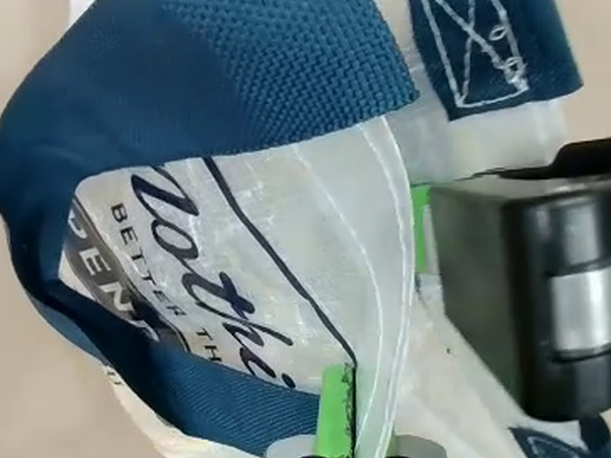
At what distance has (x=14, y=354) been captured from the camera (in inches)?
14.12

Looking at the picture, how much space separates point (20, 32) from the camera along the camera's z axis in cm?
35.4

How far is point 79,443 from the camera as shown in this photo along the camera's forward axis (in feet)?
1.20

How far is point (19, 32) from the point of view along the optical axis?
0.35 m

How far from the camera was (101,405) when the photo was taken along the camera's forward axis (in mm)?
373

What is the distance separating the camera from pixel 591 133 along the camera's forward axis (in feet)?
1.71

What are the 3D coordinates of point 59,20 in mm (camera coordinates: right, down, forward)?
(-163, -135, 363)

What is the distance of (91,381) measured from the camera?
37.2cm

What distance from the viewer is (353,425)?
0.369 feet

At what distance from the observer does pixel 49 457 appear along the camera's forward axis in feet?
1.19
